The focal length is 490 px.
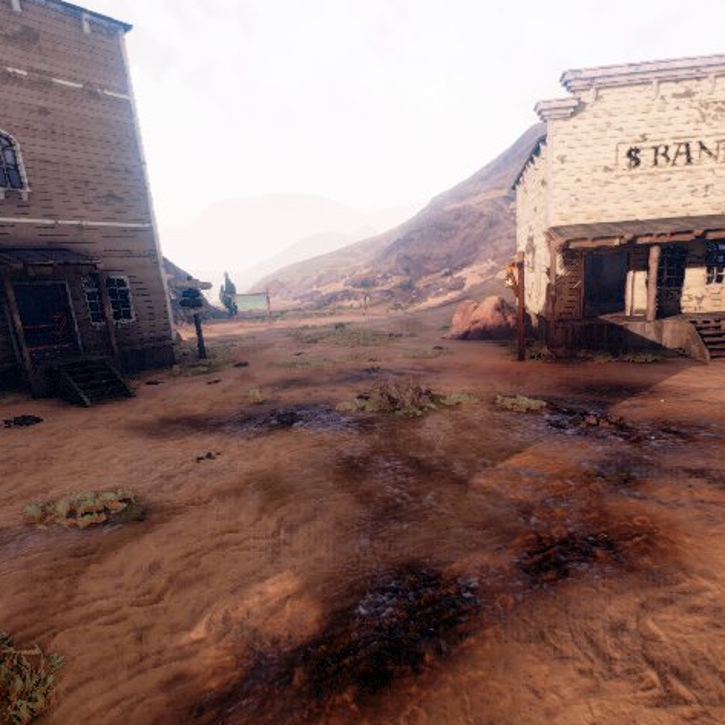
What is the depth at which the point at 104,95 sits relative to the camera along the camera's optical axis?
1716 centimetres

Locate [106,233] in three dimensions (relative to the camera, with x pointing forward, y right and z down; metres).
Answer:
(17.26, -8.23, -4.09)

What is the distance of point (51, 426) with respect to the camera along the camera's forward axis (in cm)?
1169

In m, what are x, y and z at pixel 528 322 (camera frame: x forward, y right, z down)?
(23.66, 8.21, -1.89)

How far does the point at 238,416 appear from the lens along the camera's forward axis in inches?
443

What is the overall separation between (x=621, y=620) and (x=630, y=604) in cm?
23

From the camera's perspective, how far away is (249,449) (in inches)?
346

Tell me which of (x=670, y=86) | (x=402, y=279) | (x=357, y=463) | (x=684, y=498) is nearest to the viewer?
(x=684, y=498)

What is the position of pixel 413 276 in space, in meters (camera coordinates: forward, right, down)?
(54.47, 5.78, -9.22)

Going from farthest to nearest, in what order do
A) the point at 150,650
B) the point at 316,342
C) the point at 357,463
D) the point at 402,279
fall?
the point at 402,279
the point at 316,342
the point at 357,463
the point at 150,650

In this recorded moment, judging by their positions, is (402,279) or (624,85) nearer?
(624,85)

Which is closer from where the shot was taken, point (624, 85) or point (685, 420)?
point (685, 420)

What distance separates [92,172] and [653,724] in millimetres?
19311

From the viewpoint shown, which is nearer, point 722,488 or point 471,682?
point 471,682

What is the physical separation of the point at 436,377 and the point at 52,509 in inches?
378

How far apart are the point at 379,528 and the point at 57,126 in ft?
54.5

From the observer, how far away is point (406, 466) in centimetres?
750

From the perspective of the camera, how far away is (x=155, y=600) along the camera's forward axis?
477 cm

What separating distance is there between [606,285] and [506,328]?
743cm

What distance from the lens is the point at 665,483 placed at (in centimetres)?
606

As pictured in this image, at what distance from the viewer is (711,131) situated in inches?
611

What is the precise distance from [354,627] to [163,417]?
891cm

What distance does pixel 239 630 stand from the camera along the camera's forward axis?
4.16 meters
